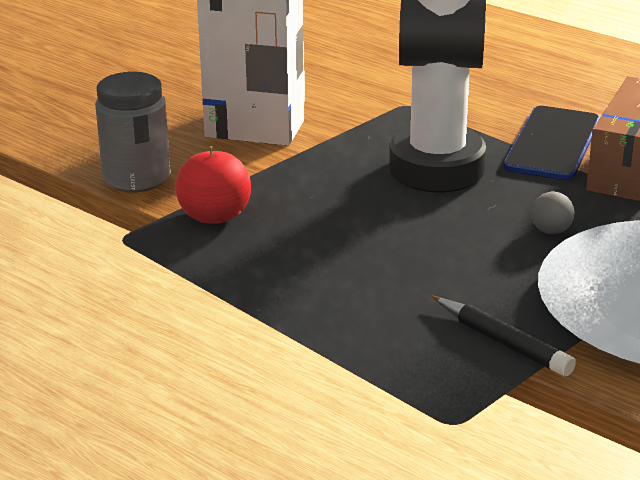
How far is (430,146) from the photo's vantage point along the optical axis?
139.8 cm

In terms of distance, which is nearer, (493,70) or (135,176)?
(135,176)

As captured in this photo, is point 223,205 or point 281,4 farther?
point 281,4

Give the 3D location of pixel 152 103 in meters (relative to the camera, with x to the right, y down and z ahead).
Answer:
(-0.165, -0.135, 1.368)

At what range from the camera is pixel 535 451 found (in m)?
2.156

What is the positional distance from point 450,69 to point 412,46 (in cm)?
4.7

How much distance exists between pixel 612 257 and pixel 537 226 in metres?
0.081

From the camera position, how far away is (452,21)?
1.324 meters

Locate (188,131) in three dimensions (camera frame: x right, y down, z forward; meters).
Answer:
(-0.145, -0.120, 1.528)

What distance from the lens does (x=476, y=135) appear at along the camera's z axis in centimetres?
143.5

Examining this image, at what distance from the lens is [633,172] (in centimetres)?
137.2

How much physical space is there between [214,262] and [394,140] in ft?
0.833

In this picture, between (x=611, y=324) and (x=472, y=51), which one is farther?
(x=472, y=51)

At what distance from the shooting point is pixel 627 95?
1.434 metres

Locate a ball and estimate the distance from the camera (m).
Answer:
(552, 213), 1.304 m

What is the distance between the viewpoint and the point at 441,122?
1382 mm

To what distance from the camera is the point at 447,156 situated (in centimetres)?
139.5

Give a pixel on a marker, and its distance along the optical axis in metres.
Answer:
(510, 337), 1.157 metres

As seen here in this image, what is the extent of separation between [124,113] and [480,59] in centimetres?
35.1
